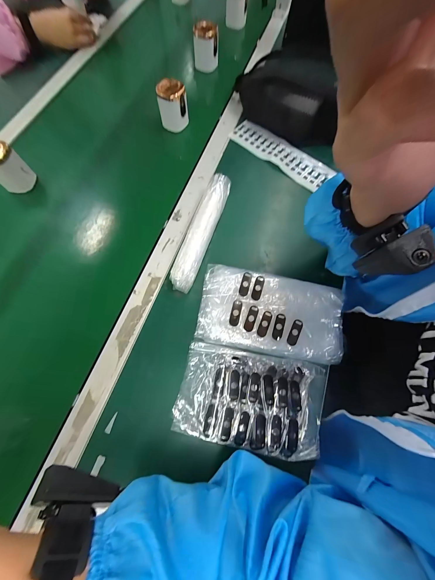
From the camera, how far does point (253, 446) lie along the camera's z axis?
30.9 cm

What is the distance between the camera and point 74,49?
0.655 metres

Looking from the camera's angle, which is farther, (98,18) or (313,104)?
(98,18)

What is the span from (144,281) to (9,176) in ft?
1.090

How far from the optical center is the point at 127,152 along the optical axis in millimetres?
549

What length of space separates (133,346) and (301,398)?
26.4 centimetres

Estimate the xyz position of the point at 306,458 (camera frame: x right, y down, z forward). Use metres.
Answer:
(0.118, 0.224, 0.302)

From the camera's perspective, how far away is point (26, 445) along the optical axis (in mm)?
367

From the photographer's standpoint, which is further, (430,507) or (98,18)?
(98,18)

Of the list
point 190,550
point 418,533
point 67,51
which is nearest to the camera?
point 418,533

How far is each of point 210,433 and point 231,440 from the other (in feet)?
0.098

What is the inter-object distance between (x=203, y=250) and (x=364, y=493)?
1.141ft

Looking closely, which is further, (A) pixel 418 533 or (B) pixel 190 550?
(B) pixel 190 550

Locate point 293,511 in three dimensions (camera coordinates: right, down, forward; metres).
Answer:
(0.069, 0.203, 0.208)

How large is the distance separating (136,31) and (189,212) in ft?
2.593

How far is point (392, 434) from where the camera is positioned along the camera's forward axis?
192 millimetres

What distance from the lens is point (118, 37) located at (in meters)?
0.727

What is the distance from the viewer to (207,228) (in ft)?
1.303

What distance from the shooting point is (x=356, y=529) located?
0.178m

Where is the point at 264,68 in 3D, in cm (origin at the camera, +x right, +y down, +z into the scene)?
(10.9, -51.7, 53.0)

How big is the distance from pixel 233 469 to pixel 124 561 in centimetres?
11.8

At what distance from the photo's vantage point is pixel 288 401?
32.5 cm

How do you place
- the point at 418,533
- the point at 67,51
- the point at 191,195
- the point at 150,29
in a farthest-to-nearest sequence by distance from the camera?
the point at 150,29 → the point at 67,51 → the point at 191,195 → the point at 418,533
